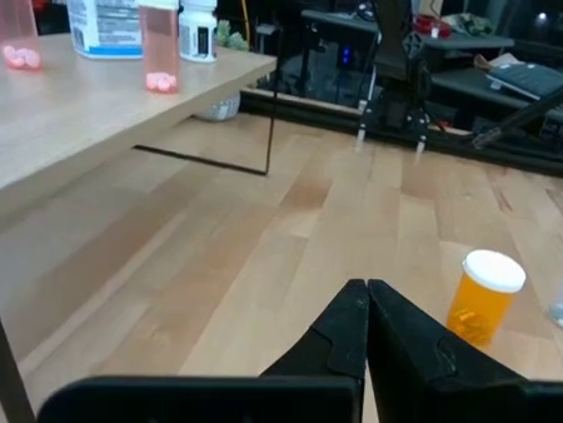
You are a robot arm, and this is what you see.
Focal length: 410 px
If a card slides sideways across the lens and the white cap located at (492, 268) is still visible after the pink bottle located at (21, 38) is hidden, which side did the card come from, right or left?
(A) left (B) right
A
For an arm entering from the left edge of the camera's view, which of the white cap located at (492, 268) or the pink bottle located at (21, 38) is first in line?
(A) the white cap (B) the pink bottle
B
